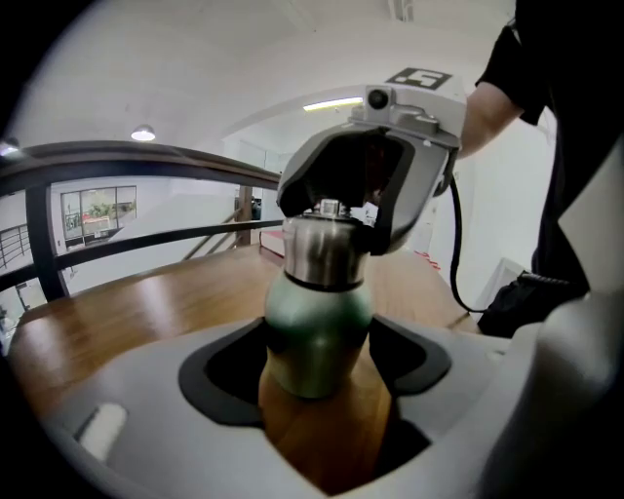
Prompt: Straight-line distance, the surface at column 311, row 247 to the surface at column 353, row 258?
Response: about 2.4 cm

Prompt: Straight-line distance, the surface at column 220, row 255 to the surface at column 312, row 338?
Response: about 38.7 cm

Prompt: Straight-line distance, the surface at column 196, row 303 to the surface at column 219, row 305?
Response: about 3.8 cm

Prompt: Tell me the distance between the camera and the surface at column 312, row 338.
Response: about 8.3 cm

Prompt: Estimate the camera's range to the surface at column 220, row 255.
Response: about 36.8 cm

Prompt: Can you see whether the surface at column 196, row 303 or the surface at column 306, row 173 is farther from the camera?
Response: the surface at column 196, row 303

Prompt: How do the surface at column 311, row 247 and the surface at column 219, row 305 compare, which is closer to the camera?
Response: the surface at column 311, row 247

